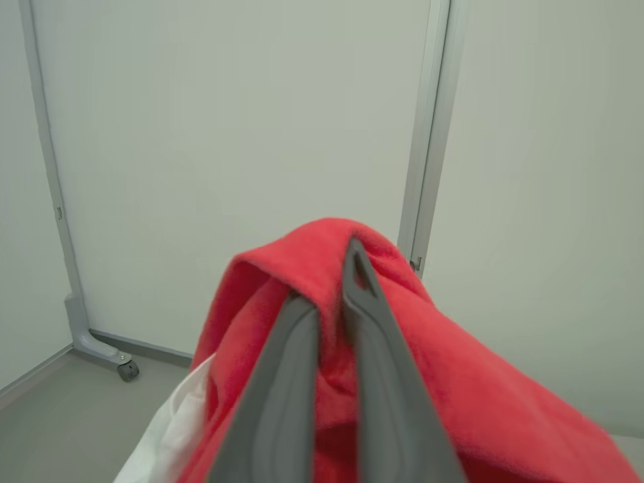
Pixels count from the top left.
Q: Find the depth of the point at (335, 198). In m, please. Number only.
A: 0.673
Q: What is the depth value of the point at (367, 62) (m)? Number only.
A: 0.576
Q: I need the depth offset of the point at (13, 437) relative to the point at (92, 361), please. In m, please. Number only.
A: -0.244
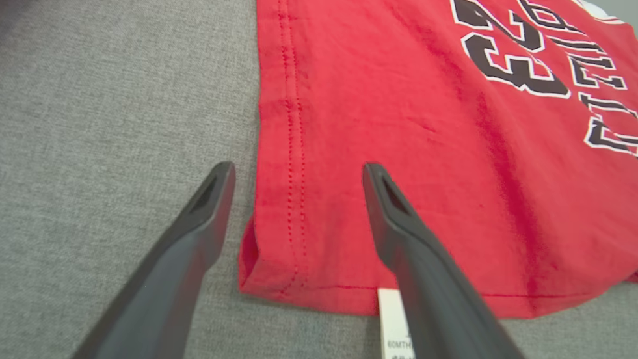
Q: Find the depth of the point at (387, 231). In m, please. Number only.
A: 0.084
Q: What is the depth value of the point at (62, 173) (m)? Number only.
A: 0.105
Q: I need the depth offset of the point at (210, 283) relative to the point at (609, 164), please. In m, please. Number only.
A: -0.091
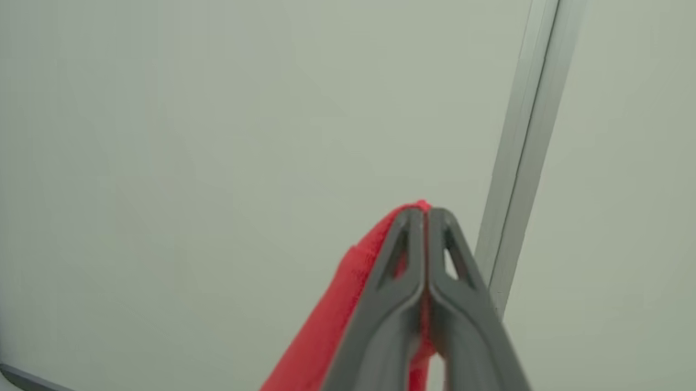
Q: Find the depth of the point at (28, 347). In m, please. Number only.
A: 0.915
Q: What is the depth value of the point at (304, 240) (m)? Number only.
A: 0.685
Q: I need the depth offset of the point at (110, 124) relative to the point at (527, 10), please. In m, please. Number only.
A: 0.210
